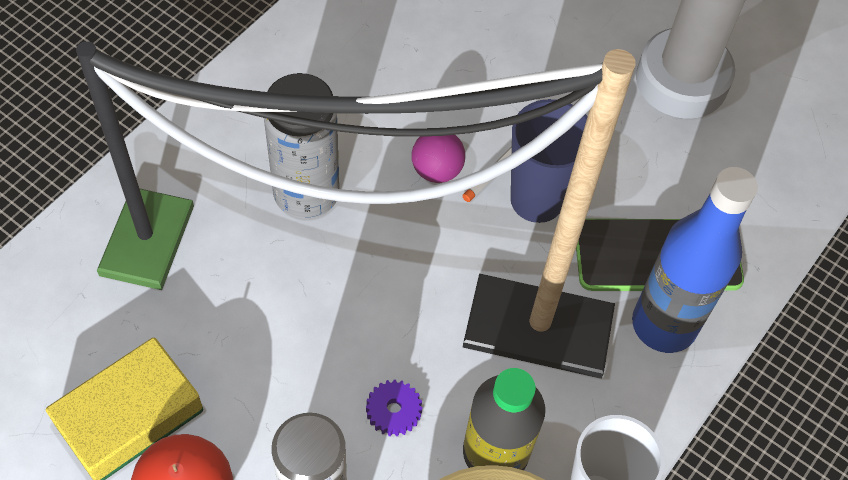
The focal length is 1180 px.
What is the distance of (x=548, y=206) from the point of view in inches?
41.95

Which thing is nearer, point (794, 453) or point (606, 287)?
point (606, 287)

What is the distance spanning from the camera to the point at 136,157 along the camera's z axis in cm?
111.2

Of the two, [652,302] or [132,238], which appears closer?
[652,302]

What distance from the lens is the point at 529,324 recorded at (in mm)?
1028

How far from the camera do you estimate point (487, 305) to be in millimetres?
1035

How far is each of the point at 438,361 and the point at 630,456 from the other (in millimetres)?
190

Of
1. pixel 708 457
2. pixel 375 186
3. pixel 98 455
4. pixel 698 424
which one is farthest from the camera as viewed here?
pixel 708 457

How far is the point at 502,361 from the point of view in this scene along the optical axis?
1026 mm

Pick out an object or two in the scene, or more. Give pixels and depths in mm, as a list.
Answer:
- ball (438, 157): 1073 mm
- jar (303, 149): 982 mm

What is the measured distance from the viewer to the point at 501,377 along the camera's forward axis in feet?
2.845

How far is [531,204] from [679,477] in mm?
924

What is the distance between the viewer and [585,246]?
1.077 metres

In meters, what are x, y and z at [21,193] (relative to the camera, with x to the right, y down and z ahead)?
(-0.698, -0.081, 2.039)

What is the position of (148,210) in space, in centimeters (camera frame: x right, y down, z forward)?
(-25.0, -2.7, 106.7)

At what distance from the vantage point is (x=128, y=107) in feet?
7.016

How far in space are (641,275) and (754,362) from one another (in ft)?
3.155

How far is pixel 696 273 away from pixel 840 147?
332 mm
